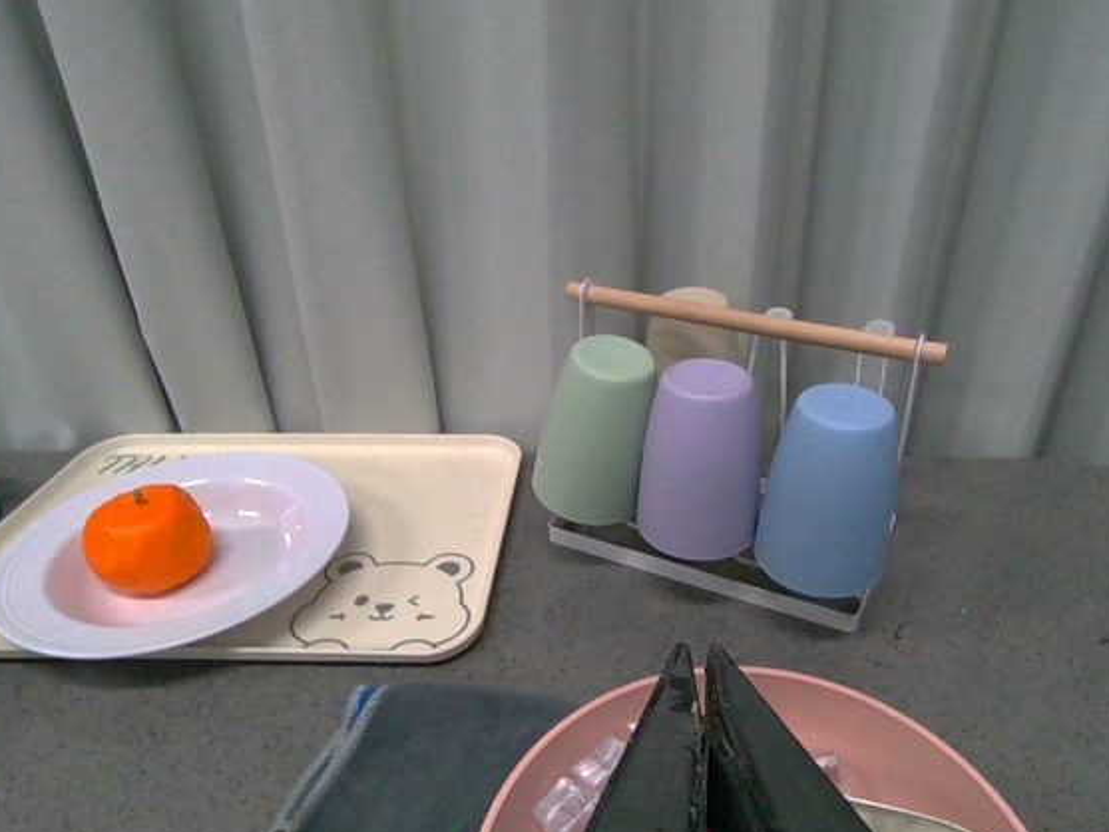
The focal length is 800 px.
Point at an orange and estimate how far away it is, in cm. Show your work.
Pixel: (144, 538)
Endpoints: (125, 492), (168, 590)
Size in the image = sqrt((168 - 125)**2 + (590 - 492)**2) = 107 px
Physical size ~ 7.2 cm
Depth = focal length * physical size / size in the image = 800 * 7.2 / 107 = 53.8 cm
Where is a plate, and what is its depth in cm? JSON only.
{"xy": [277, 508], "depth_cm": 60.5}
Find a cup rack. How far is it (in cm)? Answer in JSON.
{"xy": [737, 578], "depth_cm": 53.2}
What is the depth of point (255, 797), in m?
0.410
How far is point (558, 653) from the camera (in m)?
0.498
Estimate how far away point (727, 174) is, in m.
0.587
